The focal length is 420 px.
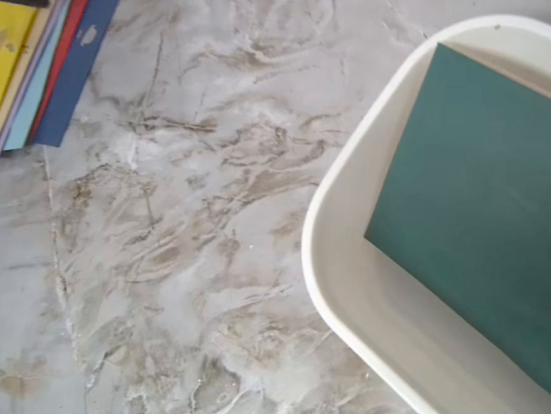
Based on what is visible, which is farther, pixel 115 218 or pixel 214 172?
pixel 115 218

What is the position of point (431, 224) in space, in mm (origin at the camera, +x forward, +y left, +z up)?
(206, -80, -8)

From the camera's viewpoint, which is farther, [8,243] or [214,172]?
[8,243]

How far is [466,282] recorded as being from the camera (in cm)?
19.4

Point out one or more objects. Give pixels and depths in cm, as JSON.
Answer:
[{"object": "storage box", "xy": [333, 241], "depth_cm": 21.9}]

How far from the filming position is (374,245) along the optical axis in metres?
0.238

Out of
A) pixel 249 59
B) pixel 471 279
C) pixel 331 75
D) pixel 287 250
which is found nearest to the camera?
pixel 471 279

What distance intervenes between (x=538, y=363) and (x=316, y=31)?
0.862 ft

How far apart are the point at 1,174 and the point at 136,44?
17.7cm

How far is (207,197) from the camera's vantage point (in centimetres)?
33.7

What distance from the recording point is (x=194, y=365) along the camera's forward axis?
0.985 feet

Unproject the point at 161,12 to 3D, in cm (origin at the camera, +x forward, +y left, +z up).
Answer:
(42.9, 9.8, 16.5)

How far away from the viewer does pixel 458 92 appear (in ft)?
0.616

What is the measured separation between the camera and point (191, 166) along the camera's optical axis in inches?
13.95

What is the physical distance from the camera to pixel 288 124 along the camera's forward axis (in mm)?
317

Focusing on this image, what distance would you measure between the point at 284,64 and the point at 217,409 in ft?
0.761

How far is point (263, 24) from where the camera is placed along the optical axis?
1.177ft

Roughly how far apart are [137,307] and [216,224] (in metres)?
0.082
